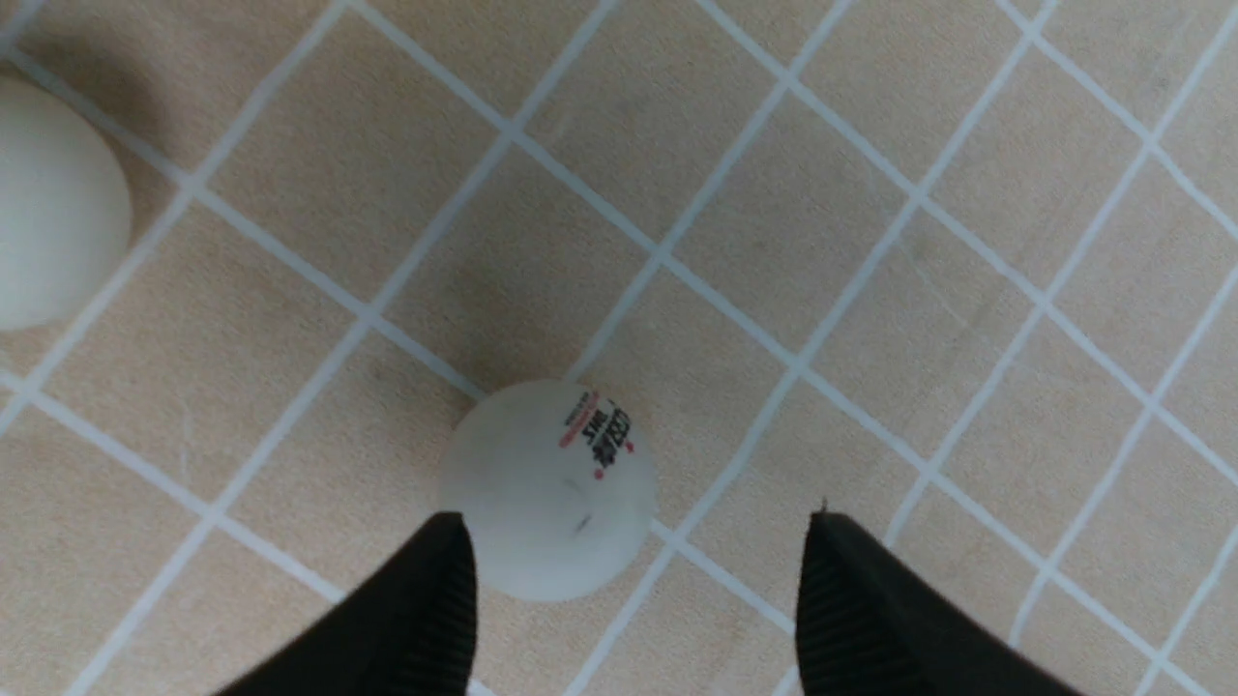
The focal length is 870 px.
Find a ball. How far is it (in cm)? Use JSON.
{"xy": [547, 460], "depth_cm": 14.4}
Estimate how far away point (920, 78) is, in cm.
19.8
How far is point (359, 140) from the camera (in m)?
0.171
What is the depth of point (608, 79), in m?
0.182
